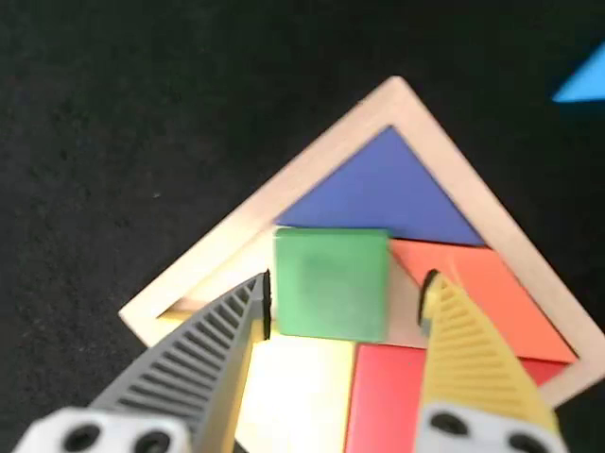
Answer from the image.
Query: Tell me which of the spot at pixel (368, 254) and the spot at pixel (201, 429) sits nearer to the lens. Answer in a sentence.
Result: In the depth comparison of the spot at pixel (368, 254) and the spot at pixel (201, 429), the closer one is the spot at pixel (201, 429).
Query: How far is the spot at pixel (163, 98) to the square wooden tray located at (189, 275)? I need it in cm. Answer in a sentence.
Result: The spot at pixel (163, 98) and the square wooden tray located at (189, 275) are 6.0 cm apart.
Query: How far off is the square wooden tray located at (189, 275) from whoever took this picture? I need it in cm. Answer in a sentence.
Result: The range from the camera to the square wooden tray located at (189, 275) is 14.9 cm.
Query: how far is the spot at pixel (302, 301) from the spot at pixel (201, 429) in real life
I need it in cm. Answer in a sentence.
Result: The real-world distance between the spot at pixel (201, 429) and the spot at pixel (302, 301) is approximately 7.0 cm.
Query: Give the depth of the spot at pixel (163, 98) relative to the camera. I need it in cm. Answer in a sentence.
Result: Judging by eye, the spot at pixel (163, 98) is 14.1 cm from the camera.
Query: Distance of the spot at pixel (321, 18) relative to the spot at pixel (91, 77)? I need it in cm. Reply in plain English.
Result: Straight-line distance, the spot at pixel (91, 77) to the spot at pixel (321, 18): 7.7 cm.
